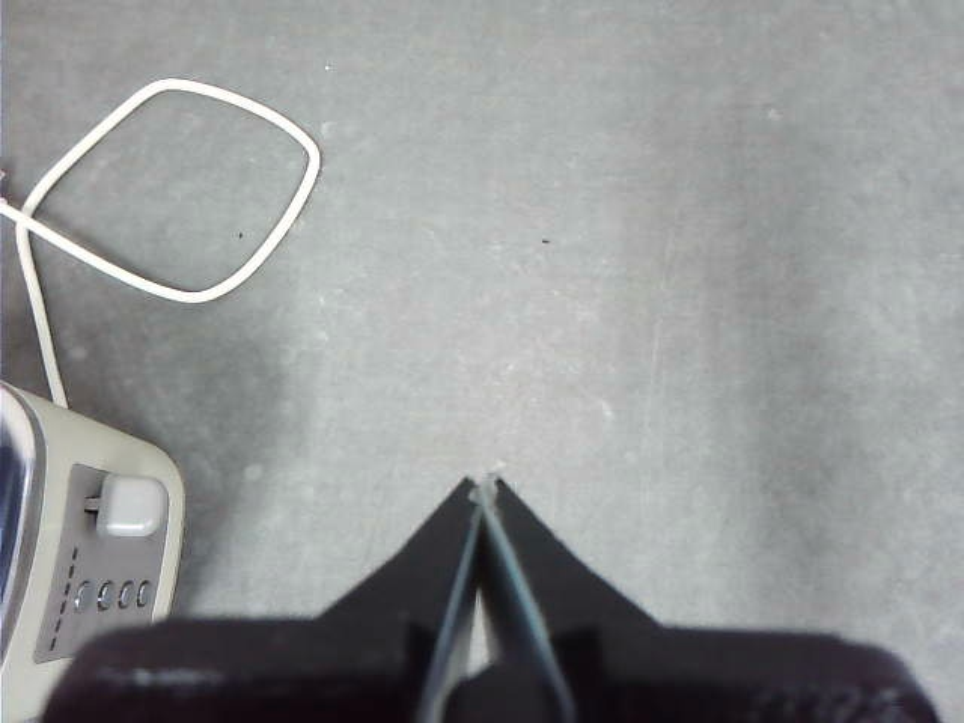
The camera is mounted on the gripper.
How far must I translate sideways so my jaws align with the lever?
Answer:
left by 6.5 inches
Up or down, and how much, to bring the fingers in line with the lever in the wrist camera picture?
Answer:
down by 4.0 inches
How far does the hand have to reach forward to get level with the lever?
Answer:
5.9 inches
